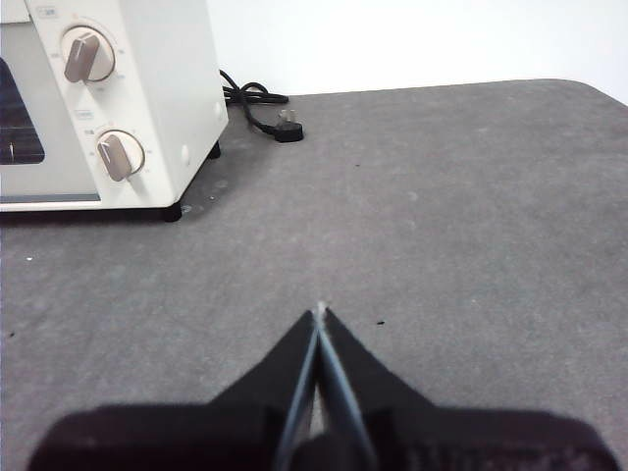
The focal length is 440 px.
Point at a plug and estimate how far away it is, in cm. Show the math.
Position in the image: (288, 131)
Endpoints: (276, 126), (301, 126)
Apparent size = 301 − 276 = 25 px
Physical size ≈ 3.3 cm
Depth = focal length × physical size / apparent size = 440 × 3.3 / 25 = 58.1 cm
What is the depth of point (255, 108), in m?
0.678
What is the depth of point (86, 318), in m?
0.308
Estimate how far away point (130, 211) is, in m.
0.428
